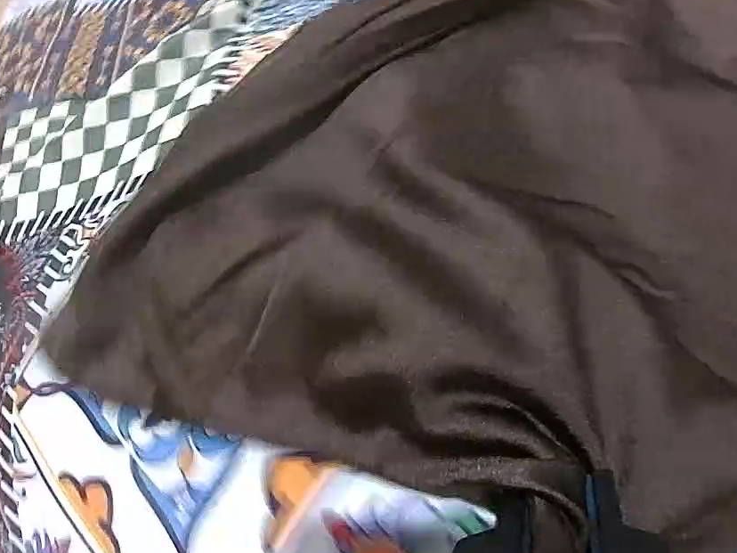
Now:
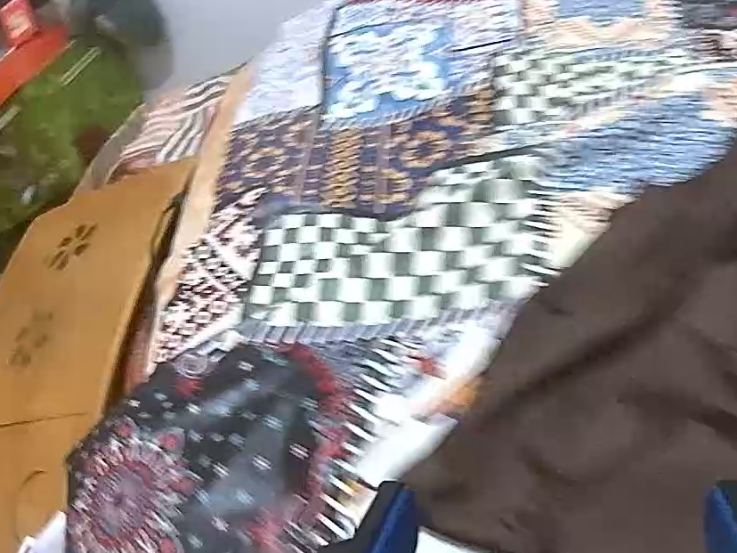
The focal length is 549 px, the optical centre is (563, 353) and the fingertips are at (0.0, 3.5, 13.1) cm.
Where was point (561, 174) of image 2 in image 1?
[260, 18]
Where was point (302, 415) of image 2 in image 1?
out of view
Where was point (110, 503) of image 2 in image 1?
out of view
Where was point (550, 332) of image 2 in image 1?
[187, 153]
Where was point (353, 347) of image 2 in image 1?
[44, 239]
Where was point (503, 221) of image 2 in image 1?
[193, 76]
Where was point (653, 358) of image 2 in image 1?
[299, 161]
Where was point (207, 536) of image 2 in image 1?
out of view
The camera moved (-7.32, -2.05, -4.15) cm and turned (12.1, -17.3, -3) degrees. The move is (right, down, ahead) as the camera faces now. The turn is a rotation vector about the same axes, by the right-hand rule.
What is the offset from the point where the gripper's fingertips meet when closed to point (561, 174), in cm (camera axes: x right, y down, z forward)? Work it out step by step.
Match in image 1: (260, 18)
Lens distortion: too large to triangulate
Depth ≈ 32.6 cm
Right of the camera ≈ -0.1 cm
Down from the camera ≈ -11.0 cm
From the fingertips = (right, down, depth) - fingertips = (-0.1, -11.0, 32.6) - (0.0, 3.5, 13.1) = (-0.1, -14.5, 19.5) cm
Is that point where the fingertips would close? no
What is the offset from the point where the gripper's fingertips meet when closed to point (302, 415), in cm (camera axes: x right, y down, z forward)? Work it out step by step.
Match in image 1: out of view, so can't triangulate
Depth ≈ 25.8 cm
Right of the camera ≈ -13.4 cm
Down from the camera ≈ 3.2 cm
From the fingertips = (right, down, depth) - fingertips = (-13.4, 3.2, 25.8) - (0.0, 3.5, 13.1) = (-13.4, -0.3, 12.7) cm
Is that point where the fingertips would close? no
